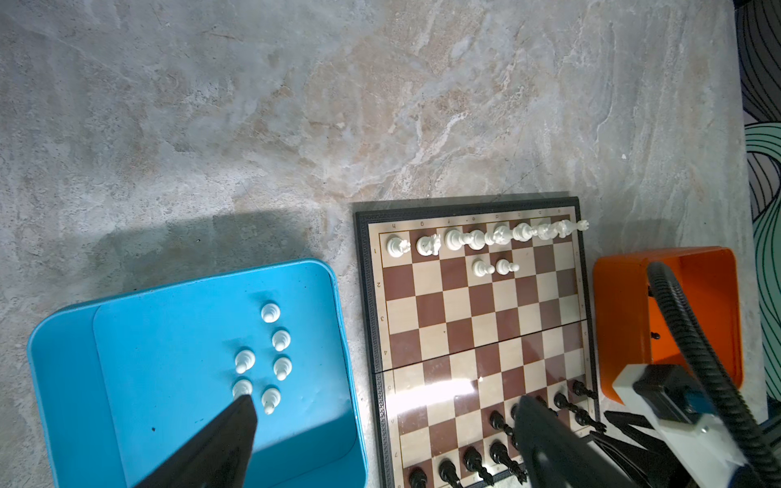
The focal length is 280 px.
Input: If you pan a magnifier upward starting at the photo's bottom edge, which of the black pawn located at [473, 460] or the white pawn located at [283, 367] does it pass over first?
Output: the black pawn
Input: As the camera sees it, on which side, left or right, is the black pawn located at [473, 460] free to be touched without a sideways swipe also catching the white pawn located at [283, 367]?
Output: right
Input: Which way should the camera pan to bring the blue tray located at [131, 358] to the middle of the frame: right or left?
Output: left
